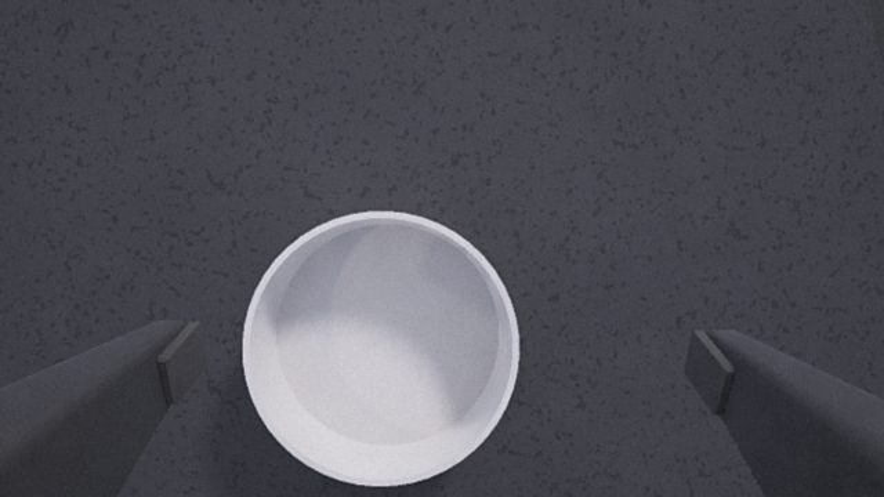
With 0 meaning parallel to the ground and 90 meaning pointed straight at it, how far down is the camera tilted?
88 degrees
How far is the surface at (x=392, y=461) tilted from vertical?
3 degrees
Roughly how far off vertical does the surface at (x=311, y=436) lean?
3 degrees
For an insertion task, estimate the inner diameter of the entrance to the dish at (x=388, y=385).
7.7 cm
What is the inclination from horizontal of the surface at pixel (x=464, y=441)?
87 degrees
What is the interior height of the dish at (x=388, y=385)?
2.3 cm
